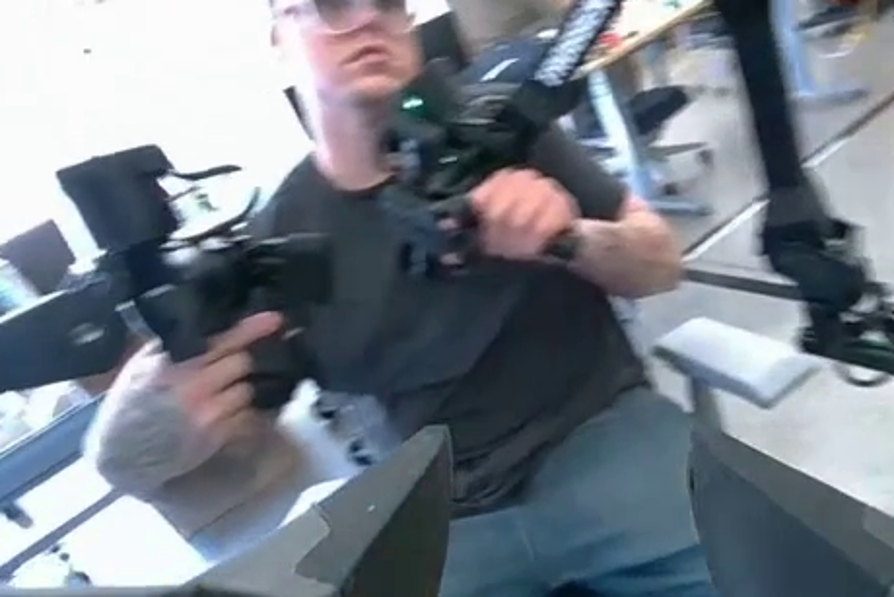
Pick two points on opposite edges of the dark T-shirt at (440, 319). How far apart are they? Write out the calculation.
Real size ≈ 46.8 cm
Edge pixels: (287, 179), (565, 434)
Size in pixels = √((565 - 287)² + (434 - 179)²) = 377 px
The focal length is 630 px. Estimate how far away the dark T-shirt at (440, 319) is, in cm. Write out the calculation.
Depth = focal length × real size / size in pixels = 630 × 46.8 / 377 = 78.2 cm
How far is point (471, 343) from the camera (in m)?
0.783
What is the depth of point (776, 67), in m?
0.542
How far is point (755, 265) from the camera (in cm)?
242.0
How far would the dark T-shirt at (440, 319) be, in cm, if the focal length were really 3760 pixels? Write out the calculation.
Depth = focal length × real size / size in pixels = 3760 × 46.8 / 377 = 466.8 cm
